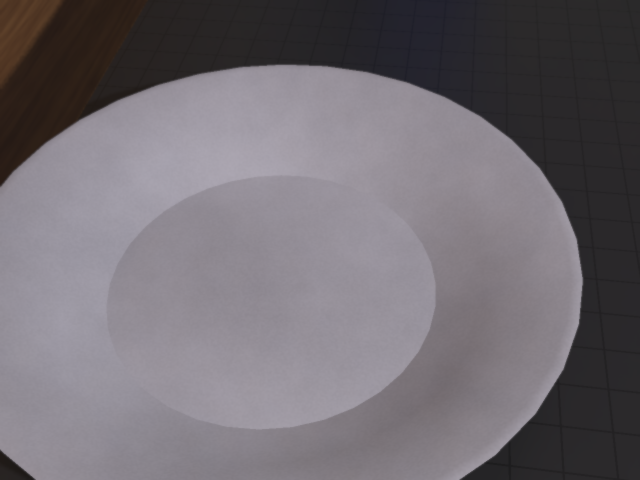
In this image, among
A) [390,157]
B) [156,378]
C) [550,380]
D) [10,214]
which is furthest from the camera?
[390,157]

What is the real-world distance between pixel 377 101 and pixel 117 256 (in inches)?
4.12

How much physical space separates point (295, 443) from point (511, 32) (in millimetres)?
220

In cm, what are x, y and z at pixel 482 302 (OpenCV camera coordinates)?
(4.7, 1.8, 23.0)

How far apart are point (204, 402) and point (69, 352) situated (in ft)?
0.136

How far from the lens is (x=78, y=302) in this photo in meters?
0.238

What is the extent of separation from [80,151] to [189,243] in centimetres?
5.0

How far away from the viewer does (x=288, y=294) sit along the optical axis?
24.2 centimetres

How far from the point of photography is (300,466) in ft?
0.639

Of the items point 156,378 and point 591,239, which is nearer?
point 156,378

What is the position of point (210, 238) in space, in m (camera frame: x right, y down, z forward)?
(-0.036, 0.000, 0.260)

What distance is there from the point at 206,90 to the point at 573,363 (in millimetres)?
156

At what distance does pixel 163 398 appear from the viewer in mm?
218

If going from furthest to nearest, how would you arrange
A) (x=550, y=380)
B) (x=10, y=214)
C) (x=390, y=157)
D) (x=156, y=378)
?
(x=390, y=157)
(x=10, y=214)
(x=156, y=378)
(x=550, y=380)

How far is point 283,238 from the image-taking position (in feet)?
0.849

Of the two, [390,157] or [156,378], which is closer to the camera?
[156,378]

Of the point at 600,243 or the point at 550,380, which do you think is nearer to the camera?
the point at 550,380

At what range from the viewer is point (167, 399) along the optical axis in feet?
0.715

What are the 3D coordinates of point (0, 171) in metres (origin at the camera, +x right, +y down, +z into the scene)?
(-0.208, -0.045, 0.519)

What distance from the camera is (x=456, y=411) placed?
19.9cm

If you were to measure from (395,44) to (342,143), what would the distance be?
82mm

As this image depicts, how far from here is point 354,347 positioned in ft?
0.748

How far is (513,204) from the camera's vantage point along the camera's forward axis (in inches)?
9.67
